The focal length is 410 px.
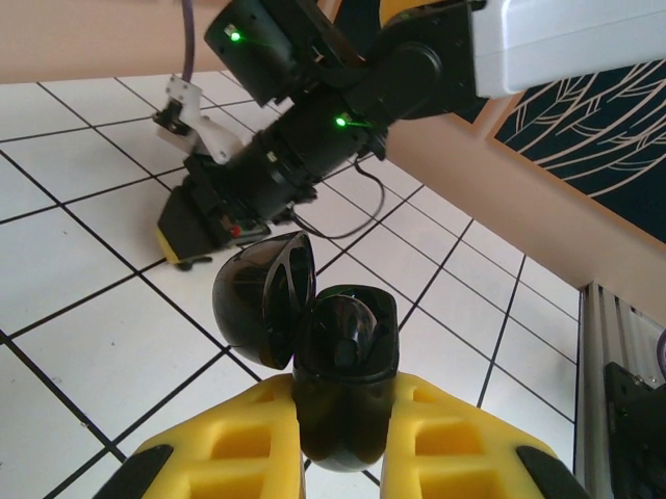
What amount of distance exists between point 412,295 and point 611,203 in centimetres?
40.7

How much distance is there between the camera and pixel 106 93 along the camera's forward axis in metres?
0.518

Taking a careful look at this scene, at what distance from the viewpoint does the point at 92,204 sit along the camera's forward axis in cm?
37.5

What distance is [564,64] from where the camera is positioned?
0.231 metres

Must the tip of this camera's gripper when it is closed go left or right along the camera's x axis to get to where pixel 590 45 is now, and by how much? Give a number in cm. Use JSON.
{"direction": "right", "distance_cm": 14.1}

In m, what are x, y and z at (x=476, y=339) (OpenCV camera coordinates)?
(0.161, 0.097, 0.455)

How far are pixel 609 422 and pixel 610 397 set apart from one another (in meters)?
0.040

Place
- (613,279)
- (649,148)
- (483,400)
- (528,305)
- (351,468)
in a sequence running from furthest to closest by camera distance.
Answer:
(613,279) → (649,148) → (528,305) → (483,400) → (351,468)

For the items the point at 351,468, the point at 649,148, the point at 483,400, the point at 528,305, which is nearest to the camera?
the point at 351,468

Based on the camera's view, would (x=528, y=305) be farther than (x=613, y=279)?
No

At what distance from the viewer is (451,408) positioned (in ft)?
0.253

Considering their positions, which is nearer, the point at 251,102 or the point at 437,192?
the point at 251,102

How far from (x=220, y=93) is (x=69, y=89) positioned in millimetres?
219

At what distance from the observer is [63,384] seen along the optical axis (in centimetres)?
25.8

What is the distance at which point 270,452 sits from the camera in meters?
0.063

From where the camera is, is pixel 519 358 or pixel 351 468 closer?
pixel 351 468

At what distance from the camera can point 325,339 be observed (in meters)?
0.078

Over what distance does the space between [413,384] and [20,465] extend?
9.70 inches

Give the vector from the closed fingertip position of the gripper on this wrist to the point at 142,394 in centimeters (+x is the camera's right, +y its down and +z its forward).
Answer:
(-12.7, 6.1, 17.8)

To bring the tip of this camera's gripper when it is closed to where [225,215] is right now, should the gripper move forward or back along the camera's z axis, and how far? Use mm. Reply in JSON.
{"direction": "forward", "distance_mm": 197}

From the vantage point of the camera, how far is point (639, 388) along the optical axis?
1.627 ft

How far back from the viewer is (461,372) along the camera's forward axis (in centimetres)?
40.7

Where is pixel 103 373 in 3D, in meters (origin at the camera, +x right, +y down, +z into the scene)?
(-0.152, 0.081, 0.272)

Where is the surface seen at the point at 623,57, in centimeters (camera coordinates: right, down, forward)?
(16.1, -10.7, 22.5)

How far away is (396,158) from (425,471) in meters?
0.749

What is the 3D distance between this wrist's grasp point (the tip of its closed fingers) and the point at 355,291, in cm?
2.5

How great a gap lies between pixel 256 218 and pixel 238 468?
0.263 metres
